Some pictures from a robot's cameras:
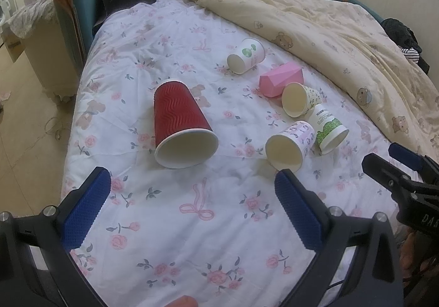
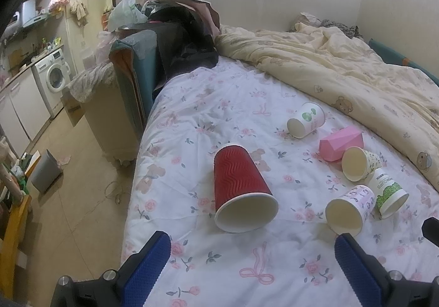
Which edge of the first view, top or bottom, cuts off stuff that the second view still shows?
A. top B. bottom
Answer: A
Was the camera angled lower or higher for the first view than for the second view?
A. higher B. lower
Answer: B
